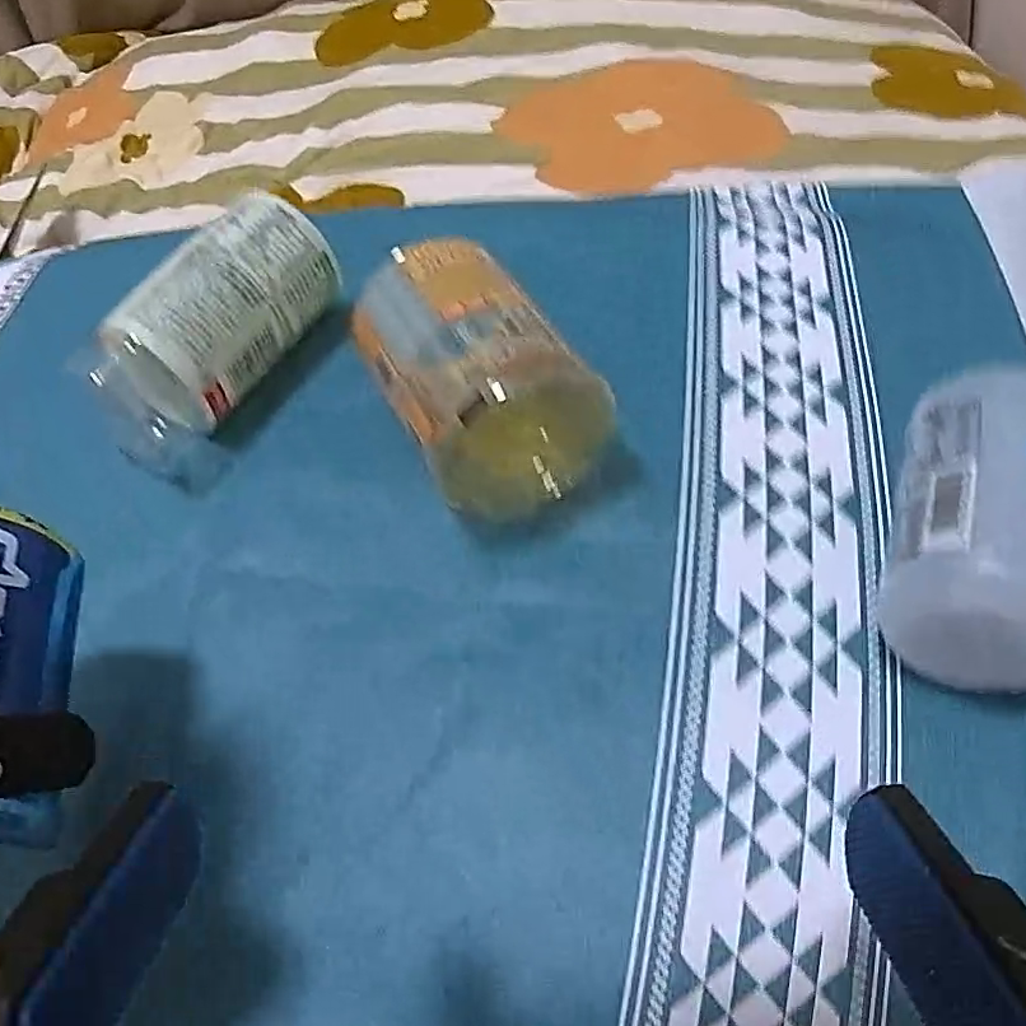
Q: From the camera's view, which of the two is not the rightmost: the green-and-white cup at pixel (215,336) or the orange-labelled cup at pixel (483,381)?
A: the green-and-white cup
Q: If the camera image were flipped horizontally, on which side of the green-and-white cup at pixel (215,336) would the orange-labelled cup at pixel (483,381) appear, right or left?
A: left
